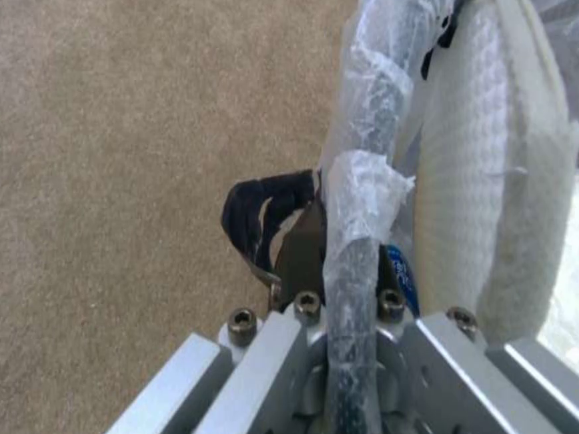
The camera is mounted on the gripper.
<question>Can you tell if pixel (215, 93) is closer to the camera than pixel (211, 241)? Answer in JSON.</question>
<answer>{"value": false}</answer>
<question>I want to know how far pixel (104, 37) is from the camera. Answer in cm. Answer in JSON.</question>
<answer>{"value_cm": 47.7}</answer>
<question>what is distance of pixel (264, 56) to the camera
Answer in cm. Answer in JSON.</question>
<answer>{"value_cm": 55.1}</answer>
